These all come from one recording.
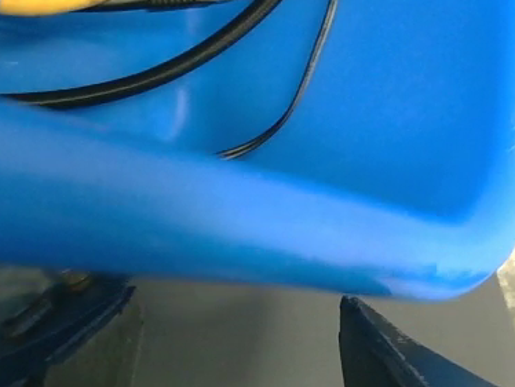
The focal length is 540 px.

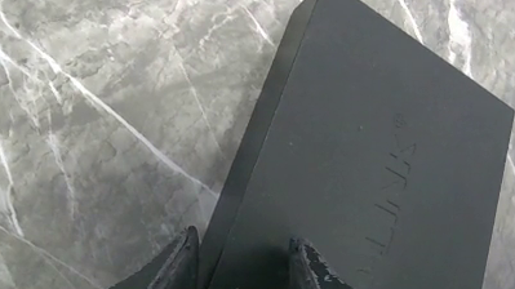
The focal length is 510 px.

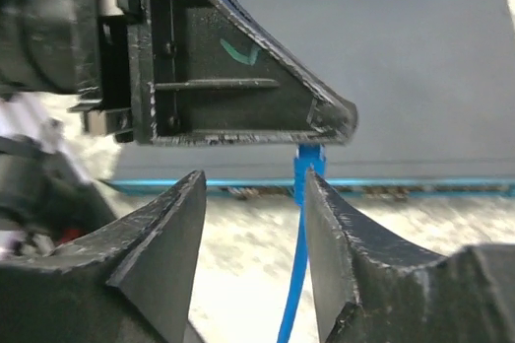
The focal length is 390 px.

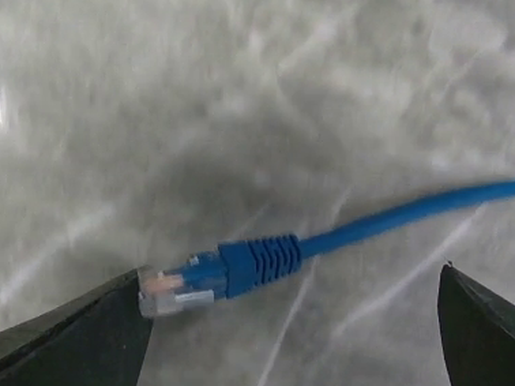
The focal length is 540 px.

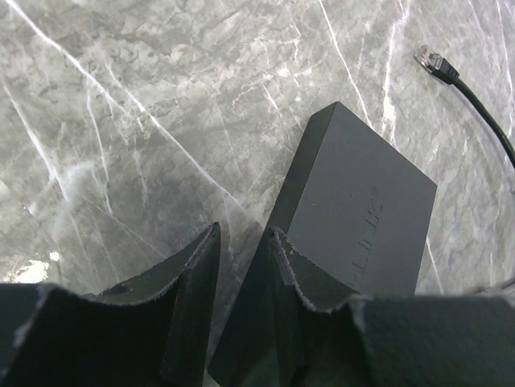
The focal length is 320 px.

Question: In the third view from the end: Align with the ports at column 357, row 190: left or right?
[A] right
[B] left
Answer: [A]

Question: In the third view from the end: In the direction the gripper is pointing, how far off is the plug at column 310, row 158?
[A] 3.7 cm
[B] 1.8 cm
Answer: [B]

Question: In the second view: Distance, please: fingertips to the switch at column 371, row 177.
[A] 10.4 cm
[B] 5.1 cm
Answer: [B]

